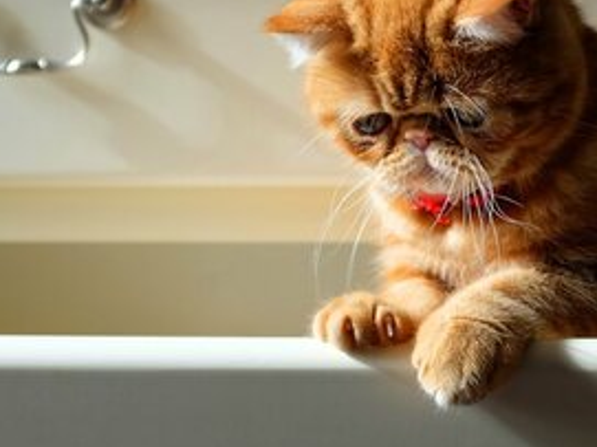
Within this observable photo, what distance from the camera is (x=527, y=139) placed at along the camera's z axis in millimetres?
884

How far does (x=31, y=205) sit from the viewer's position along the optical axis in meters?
1.11

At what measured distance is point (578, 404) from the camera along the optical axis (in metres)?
0.63

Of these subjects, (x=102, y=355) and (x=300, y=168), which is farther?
(x=300, y=168)

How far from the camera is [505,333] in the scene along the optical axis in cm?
72

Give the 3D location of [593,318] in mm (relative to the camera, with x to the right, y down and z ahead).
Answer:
(188, 60, 872)

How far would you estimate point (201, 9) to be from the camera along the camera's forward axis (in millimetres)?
981

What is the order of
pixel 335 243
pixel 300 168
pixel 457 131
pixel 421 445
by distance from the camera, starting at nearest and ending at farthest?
1. pixel 421 445
2. pixel 457 131
3. pixel 300 168
4. pixel 335 243

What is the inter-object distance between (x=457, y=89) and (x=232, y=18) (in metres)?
0.20

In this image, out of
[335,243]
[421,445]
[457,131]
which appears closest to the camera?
[421,445]

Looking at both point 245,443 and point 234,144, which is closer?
point 245,443

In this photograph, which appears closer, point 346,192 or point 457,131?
point 457,131

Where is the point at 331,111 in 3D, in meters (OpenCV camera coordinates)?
(0.02, -0.07, 0.92)

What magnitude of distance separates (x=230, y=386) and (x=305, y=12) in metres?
0.30

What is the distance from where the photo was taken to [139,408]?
652 millimetres

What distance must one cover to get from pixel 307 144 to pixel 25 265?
0.45 meters

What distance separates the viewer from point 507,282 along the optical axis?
86 cm

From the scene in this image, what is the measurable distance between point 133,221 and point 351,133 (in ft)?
0.82

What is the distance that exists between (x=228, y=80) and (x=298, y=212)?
146 millimetres

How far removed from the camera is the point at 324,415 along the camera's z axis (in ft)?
2.12

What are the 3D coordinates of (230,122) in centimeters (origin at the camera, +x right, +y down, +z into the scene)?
(-5, -7, 101)

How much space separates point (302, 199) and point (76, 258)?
346mm

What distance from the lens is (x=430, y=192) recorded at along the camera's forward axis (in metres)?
0.90
